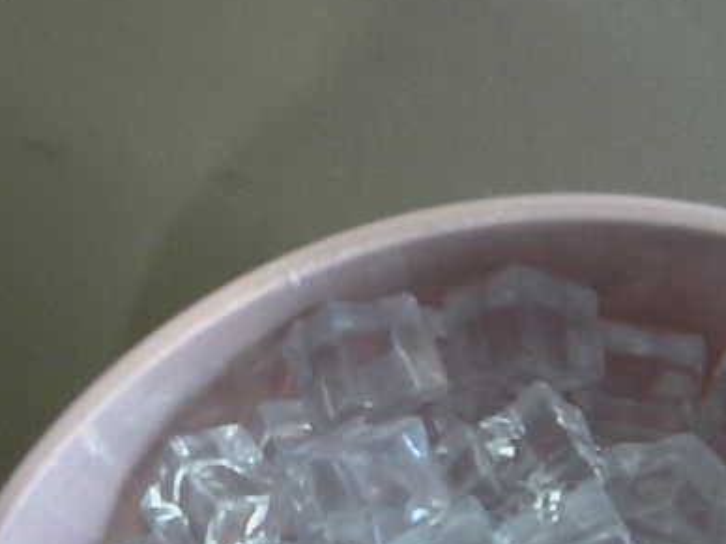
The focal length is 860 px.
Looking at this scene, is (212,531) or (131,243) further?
(131,243)

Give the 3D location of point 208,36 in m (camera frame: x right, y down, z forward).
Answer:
(-0.038, -0.059, 0.218)

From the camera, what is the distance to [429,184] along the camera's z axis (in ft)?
0.721

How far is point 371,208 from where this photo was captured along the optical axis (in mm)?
220

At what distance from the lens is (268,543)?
6.81 inches

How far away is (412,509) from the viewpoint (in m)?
0.168

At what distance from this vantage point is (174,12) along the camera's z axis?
0.218m

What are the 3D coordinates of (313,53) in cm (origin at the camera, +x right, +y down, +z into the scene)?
(-1.2, -5.4, 21.8)

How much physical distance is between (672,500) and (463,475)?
0.042 m

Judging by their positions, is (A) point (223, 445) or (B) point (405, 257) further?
(A) point (223, 445)

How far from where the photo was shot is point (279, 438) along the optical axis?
176mm

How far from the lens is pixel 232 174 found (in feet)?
0.722

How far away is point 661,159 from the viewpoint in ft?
0.718

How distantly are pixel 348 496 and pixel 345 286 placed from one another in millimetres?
44

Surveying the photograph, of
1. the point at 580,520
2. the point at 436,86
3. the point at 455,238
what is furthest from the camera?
the point at 436,86

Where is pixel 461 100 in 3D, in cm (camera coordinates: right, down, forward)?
(2.4, -4.3, 21.8)

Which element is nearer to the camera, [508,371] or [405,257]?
[405,257]

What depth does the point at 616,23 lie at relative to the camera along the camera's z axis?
21.7 cm

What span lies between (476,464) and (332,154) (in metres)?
0.089

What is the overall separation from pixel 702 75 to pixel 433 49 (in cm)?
6.7

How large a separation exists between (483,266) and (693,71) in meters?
0.091

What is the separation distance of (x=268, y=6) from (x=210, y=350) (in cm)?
10.8

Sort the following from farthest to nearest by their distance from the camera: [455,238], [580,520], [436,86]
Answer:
[436,86]
[580,520]
[455,238]
